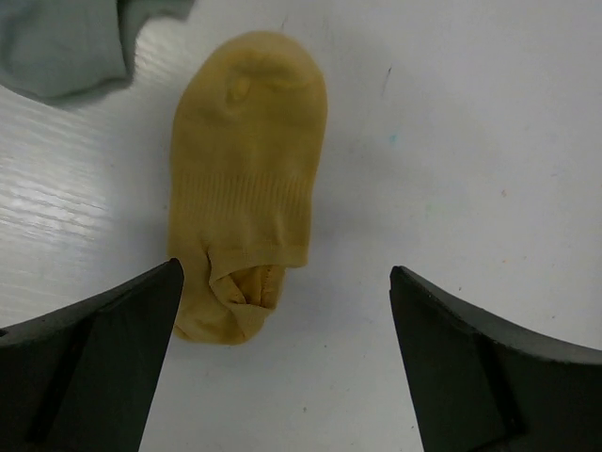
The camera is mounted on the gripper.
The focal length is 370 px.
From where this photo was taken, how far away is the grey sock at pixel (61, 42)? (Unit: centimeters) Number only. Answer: 13.8
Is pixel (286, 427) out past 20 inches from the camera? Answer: no
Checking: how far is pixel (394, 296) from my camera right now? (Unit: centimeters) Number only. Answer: 14.3
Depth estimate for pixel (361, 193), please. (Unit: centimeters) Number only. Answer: 22.0
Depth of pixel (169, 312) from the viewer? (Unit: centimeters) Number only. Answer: 13.5
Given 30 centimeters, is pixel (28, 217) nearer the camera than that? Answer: yes
